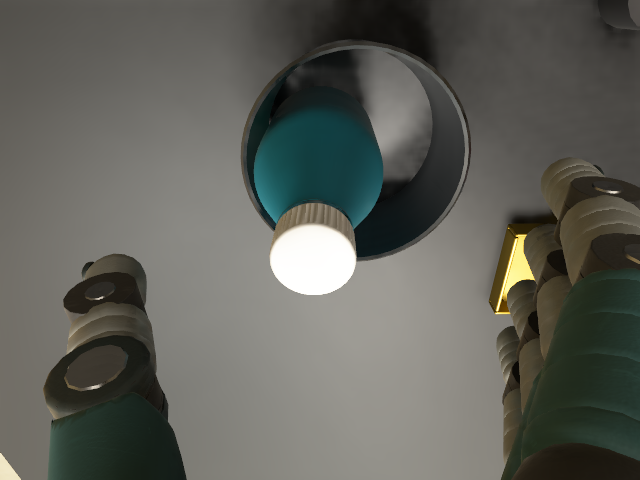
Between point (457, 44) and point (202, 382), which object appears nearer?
point (457, 44)

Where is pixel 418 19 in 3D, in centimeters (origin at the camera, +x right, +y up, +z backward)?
(5.5, 12.4, -22.3)

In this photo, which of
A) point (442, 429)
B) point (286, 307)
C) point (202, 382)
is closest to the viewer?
point (286, 307)

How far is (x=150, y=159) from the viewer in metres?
0.27

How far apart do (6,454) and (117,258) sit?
0.50 meters

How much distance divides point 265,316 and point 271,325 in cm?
1.1

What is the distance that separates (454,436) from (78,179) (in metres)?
0.43

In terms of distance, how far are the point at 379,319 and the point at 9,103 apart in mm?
305

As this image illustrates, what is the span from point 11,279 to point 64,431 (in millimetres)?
316

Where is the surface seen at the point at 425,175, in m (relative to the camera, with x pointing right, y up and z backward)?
(0.067, 0.041, -0.253)

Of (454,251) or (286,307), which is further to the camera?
(286,307)

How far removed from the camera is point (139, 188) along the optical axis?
0.28 meters

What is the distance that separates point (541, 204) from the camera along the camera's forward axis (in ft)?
0.92

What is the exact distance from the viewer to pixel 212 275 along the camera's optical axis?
0.32 meters

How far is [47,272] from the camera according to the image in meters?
0.32

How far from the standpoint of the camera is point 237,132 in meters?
0.26

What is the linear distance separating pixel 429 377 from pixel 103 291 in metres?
0.33

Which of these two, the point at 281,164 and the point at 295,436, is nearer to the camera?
the point at 281,164

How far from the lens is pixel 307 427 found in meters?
0.42

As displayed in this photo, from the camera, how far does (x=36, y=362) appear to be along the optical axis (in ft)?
1.24

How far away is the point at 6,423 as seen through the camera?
42.9cm

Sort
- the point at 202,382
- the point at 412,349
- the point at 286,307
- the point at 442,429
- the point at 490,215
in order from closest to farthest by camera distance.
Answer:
the point at 490,215 → the point at 286,307 → the point at 412,349 → the point at 202,382 → the point at 442,429

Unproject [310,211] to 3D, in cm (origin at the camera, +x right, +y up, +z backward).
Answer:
(-0.3, 1.0, -13.5)
